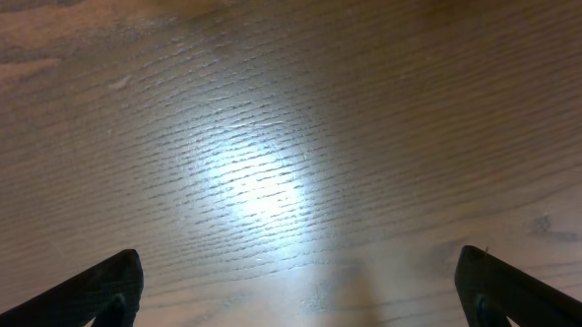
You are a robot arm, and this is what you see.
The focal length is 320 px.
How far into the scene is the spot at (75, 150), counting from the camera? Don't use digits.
Seventeen centimetres.
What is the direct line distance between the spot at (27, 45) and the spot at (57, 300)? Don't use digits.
Fourteen centimetres.
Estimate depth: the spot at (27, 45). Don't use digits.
Fifteen centimetres.
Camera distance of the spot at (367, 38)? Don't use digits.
Fifteen centimetres.
